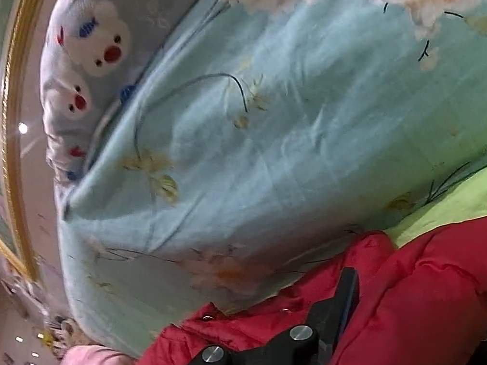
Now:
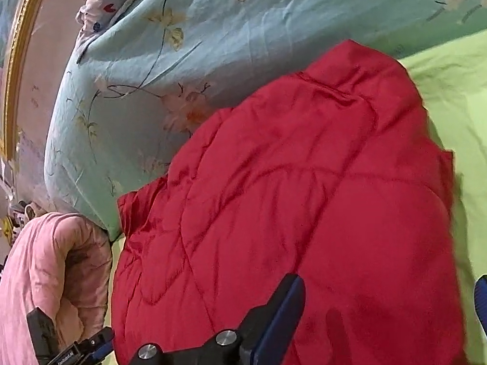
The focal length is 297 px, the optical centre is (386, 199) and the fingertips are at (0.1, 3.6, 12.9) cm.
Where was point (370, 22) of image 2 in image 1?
[444, 125]
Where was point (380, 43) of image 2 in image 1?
[461, 149]
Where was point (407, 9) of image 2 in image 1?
out of view
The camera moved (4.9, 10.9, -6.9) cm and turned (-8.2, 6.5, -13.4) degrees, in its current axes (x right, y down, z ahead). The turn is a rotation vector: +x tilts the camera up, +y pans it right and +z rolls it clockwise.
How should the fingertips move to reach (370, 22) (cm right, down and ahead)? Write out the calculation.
Same point in image 1: (444, 125)
Lens distortion: too large to triangulate
Depth ≈ 26.6 cm
Right of the camera ≈ -1.6 cm
Down from the camera ≈ -18.1 cm
Offset = (right, down, depth) − fingertips = (-1.6, -18.1, 26.6) − (0.1, 3.6, 12.9) = (-1.7, -21.7, 13.7) cm
Between the fingers? no
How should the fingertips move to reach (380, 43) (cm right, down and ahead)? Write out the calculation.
Same point in image 1: (461, 149)
Lens distortion: too large to triangulate
Depth ≈ 28.4 cm
Right of the camera ≈ -0.6 cm
Down from the camera ≈ -16.5 cm
Offset = (right, down, depth) − fingertips = (-0.6, -16.5, 28.4) − (0.1, 3.6, 12.9) = (-0.7, -20.1, 15.5) cm
Between the fingers? no
